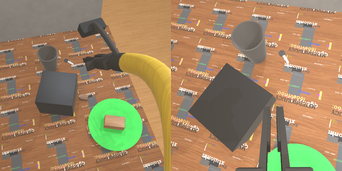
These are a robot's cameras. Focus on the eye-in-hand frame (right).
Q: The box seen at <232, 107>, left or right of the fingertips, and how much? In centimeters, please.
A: Approximately 8.2 cm left.
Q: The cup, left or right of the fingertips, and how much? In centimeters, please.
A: Approximately 6.5 cm left.
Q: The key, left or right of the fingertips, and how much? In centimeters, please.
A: Approximately 3.2 cm right.
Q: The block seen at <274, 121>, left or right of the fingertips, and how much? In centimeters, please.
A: Approximately 0.3 cm right.
